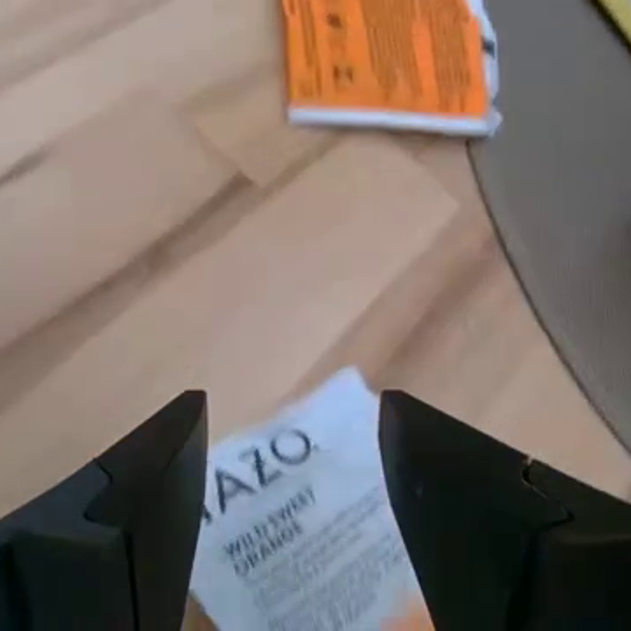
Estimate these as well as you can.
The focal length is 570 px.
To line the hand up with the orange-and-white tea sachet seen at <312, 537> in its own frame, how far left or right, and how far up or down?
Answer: Right 6 millimeters and down 40 millimeters.
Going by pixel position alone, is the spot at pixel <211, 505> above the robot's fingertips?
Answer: No.
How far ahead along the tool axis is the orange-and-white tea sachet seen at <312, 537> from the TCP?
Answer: 13 millimeters.
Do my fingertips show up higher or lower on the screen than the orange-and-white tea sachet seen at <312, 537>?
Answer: Higher.
